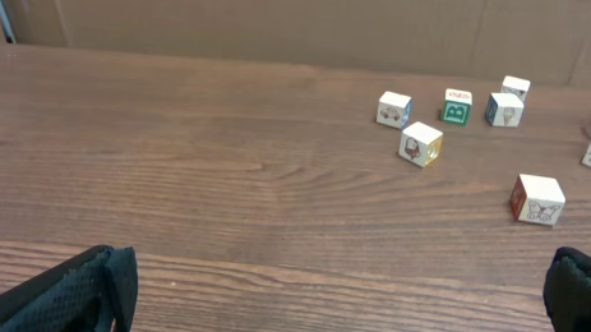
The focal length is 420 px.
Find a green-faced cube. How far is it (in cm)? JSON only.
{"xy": [457, 97], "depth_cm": 47.5}
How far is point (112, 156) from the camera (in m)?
0.40
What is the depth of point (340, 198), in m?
0.36
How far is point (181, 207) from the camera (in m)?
0.34
